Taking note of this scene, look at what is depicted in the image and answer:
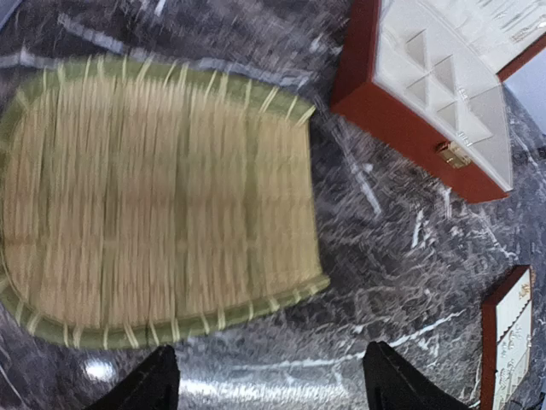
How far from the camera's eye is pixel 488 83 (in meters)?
0.297

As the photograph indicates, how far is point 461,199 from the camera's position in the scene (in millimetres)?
299

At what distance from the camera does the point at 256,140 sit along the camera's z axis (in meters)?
0.187

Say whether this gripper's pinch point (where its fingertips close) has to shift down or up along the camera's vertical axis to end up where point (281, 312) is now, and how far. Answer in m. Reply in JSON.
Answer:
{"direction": "down", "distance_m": 0.022}

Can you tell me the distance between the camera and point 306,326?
206 mm

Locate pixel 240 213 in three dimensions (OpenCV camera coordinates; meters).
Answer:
(-0.016, 0.004, 0.181)

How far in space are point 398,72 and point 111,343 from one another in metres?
0.333

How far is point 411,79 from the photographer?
0.265 m

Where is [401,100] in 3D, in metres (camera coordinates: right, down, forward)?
(0.105, -0.082, 0.201)

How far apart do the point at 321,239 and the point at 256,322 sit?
0.079m

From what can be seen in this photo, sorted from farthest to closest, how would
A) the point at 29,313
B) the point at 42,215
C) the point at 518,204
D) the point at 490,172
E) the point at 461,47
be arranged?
the point at 518,204, the point at 461,47, the point at 490,172, the point at 42,215, the point at 29,313

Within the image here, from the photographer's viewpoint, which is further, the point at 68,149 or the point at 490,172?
the point at 490,172

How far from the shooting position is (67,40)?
0.169 metres

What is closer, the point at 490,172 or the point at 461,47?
the point at 490,172

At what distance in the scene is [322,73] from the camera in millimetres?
247

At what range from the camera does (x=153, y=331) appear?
0.138 m

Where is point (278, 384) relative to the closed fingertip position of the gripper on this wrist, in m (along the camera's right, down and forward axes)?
(0.007, 0.079, 0.099)

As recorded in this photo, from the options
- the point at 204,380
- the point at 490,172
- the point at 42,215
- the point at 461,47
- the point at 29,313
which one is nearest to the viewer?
the point at 29,313

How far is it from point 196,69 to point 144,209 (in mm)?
93

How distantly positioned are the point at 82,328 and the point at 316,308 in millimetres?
161

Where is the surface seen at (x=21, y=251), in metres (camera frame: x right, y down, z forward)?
(-0.138, 0.026, 0.124)

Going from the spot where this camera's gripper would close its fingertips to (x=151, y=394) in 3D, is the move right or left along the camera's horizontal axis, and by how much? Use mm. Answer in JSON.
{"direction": "left", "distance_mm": 38}

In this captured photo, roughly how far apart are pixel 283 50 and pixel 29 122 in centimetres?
20.9

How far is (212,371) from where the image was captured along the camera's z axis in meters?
0.177

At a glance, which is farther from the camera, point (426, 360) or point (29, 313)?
point (426, 360)

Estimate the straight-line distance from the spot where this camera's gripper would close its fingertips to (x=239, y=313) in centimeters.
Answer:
6.7

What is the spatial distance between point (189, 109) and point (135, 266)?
0.102 meters
